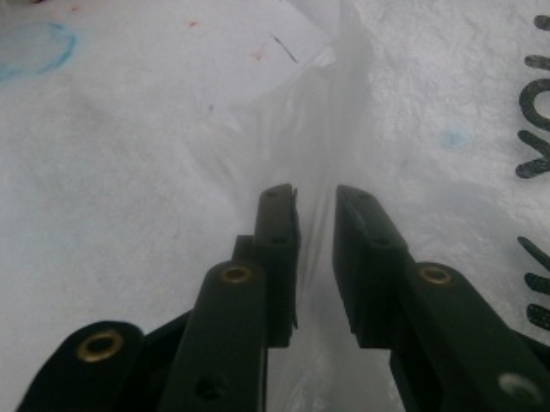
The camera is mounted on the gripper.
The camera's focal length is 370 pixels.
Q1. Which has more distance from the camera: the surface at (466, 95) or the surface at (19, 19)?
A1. The surface at (19, 19).

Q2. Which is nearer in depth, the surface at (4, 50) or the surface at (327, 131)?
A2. The surface at (327, 131).

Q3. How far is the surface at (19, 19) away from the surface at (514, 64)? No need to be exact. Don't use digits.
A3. Two hundred fifty-three millimetres.

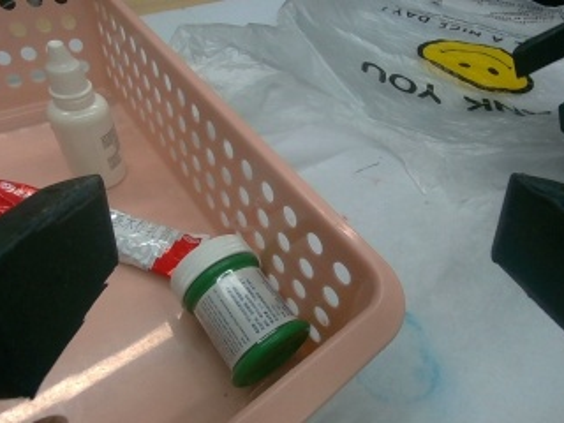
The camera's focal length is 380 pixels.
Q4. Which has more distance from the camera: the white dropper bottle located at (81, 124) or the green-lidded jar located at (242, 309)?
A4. The white dropper bottle.

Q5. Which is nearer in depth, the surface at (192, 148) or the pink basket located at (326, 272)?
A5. The pink basket located at (326, 272).

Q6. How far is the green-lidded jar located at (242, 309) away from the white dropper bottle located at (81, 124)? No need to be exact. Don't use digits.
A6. One hundred thirty millimetres.

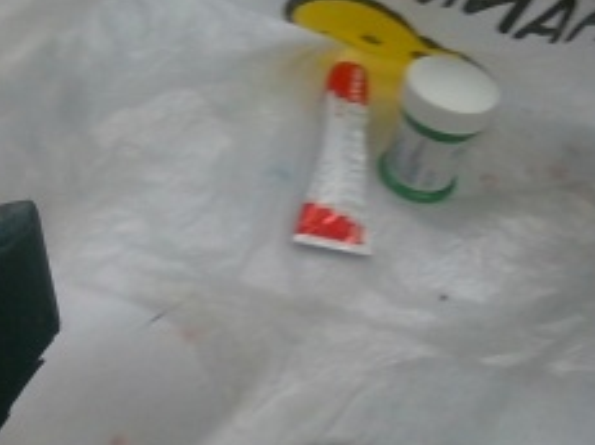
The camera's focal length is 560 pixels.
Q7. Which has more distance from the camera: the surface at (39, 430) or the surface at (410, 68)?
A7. The surface at (410, 68).

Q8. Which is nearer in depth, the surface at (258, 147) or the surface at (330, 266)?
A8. The surface at (330, 266).

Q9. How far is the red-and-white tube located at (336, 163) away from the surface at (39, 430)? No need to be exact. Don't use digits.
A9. One hundred fifty-eight millimetres.

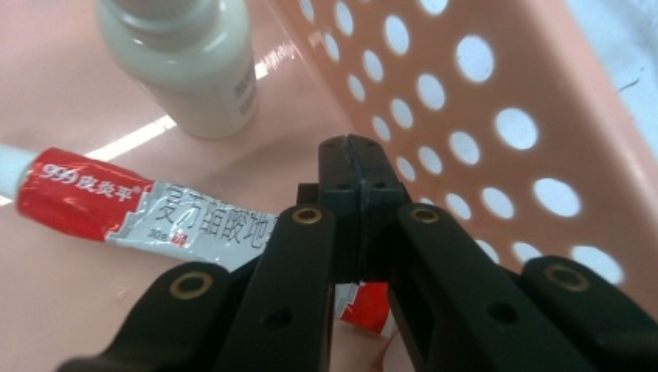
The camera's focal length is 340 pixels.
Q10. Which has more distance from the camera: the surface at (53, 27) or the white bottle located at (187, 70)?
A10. The surface at (53, 27).

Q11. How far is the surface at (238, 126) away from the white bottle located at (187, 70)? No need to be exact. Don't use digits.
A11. Forty-two millimetres.

